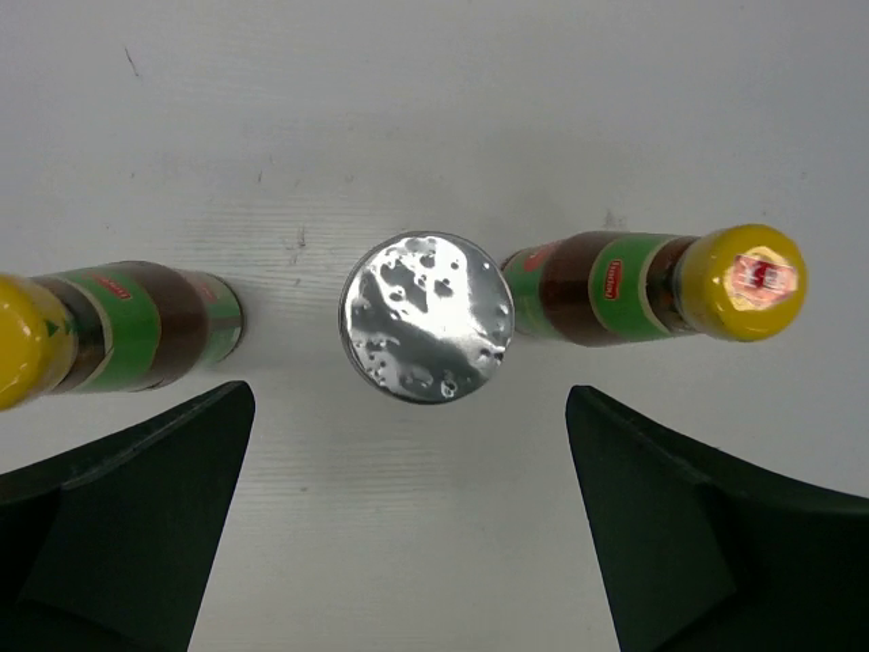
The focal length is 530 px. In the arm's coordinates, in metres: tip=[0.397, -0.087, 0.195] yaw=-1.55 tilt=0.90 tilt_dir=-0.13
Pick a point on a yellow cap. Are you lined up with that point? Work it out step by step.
Yellow cap: pixel (743, 279)
Going straight down, the gripper lands at: (396, 386)
Gap right in the image ≈ 0.091 m
Gap up in the image ≈ 0.033 m
Image right, in the arm's axes = (cos(yaw), sin(yaw)) = (cos(-1.55), sin(-1.55)) = (0.021, -1.000)
Image up, in the arm's axes = (-sin(yaw), cos(yaw)) = (1.000, 0.021)
Move = gap right × image right + gap up × image up = 0.091 × (0.021, -1.000) + 0.033 × (1.000, 0.021) = (0.035, -0.090) m
Target = tip + move = (0.397, -0.087) + (0.035, -0.090) = (0.432, -0.177) m
Length of the move = √(0.035² + (-0.090)²) = 0.097 m
Lined up (within 0.02 m)? 0.097 ≥ 0.02, so no
